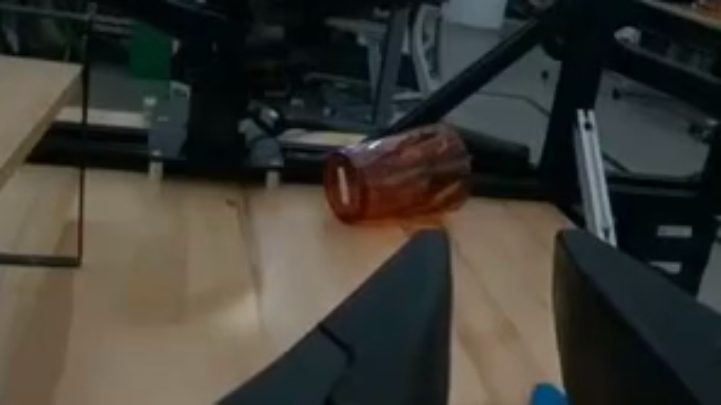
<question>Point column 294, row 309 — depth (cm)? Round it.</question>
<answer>55</answer>
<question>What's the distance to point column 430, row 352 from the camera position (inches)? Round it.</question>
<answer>3</answer>
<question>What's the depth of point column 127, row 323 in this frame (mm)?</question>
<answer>507</answer>
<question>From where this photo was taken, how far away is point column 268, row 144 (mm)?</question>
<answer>784</answer>
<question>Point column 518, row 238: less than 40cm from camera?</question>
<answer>No</answer>
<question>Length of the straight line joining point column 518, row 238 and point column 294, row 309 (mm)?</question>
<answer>269</answer>
